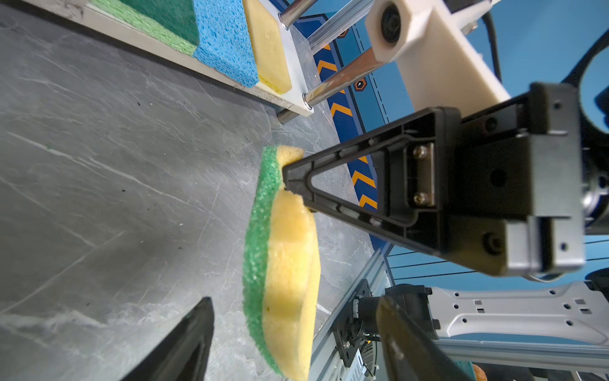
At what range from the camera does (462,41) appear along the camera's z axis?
107mm

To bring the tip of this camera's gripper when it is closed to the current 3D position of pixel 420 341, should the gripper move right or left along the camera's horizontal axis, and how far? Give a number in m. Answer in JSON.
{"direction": "right", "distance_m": 0.040}

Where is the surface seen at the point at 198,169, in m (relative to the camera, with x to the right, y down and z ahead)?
(-0.114, -0.019, 0.247)

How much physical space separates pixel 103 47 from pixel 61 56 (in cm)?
3.8

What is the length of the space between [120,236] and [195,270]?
0.233 feet

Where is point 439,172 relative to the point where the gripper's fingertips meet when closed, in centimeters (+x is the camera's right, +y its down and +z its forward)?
(6.5, -5.7, 0.2)

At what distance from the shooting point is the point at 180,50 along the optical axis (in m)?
0.189

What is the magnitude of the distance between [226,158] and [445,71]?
245 millimetres

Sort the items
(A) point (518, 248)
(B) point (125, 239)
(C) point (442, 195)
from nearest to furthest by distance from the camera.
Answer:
1. (A) point (518, 248)
2. (C) point (442, 195)
3. (B) point (125, 239)

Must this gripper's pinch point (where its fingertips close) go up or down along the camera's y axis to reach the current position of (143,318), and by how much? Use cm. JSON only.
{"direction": "down", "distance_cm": 4.7}

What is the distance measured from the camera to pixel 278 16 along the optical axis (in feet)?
1.306

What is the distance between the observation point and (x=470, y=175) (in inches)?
3.73

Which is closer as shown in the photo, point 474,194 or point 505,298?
point 474,194

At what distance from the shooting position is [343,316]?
398 mm

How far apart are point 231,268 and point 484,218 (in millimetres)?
233

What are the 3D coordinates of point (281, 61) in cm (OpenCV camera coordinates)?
(-2.2, -16.9, 30.6)

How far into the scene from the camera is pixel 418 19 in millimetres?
113

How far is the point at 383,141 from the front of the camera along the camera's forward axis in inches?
4.16

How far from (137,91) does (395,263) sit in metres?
0.767

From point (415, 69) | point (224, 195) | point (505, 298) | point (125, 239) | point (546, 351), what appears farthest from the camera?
point (546, 351)

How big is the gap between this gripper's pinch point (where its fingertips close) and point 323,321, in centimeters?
31.1

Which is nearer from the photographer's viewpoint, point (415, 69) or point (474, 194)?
point (474, 194)

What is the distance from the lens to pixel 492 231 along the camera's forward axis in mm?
80

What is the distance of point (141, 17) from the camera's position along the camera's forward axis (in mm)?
156

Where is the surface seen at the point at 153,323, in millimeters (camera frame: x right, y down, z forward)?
(-117, 104, 174)

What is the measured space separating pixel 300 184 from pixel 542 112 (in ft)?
0.308
